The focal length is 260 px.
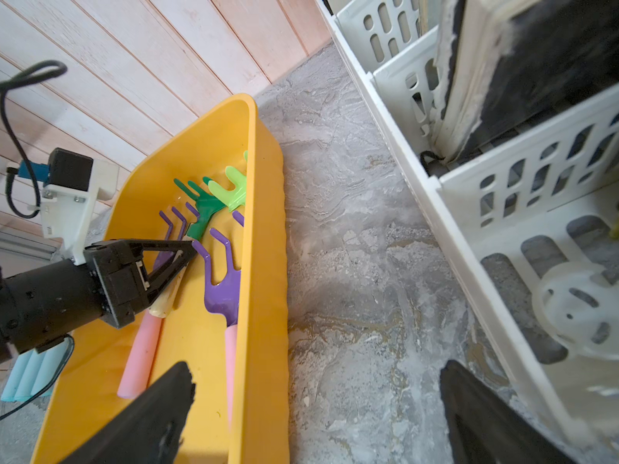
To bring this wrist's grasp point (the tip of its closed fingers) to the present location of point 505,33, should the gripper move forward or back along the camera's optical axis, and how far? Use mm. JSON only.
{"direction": "back", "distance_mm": 34}

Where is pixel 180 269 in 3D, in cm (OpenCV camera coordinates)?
(-14.4, 3.9, 29.7)

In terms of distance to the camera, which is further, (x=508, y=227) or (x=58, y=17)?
(x=58, y=17)

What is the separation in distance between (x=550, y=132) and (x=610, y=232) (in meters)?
0.08

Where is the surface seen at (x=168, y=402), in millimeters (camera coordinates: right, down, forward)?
(-44, 51, 85)

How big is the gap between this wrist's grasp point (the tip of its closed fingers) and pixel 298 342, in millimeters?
128

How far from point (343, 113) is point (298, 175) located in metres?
0.08

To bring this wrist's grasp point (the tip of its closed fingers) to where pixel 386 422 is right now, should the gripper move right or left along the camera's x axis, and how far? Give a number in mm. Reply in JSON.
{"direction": "right", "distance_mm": 45}

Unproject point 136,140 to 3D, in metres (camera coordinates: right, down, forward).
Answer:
(-0.323, -0.160, 0.498)

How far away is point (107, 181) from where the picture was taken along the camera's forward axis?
25.1cm

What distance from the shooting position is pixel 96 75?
40.5 cm

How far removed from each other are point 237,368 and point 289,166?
211mm

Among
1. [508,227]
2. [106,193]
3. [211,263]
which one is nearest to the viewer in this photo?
[508,227]

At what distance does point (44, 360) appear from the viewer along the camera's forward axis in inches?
16.63

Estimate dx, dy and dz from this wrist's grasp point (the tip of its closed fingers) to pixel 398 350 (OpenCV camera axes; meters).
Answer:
(0.056, 0.025, 0.080)

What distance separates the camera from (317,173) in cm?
27.5

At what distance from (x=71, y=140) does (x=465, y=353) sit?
0.66 meters

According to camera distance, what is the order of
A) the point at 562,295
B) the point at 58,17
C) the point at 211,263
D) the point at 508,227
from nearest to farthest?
the point at 562,295 → the point at 508,227 → the point at 211,263 → the point at 58,17

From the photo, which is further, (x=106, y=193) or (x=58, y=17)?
(x=58, y=17)

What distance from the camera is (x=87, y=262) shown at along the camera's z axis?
238 mm

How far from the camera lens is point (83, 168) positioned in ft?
0.79

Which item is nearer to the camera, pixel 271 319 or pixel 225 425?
pixel 271 319

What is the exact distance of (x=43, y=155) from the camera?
505 millimetres

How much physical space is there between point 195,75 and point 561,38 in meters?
0.46

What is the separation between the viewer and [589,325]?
0.12 m

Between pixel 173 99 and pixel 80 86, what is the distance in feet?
0.43

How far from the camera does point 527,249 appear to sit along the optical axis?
0.15 metres
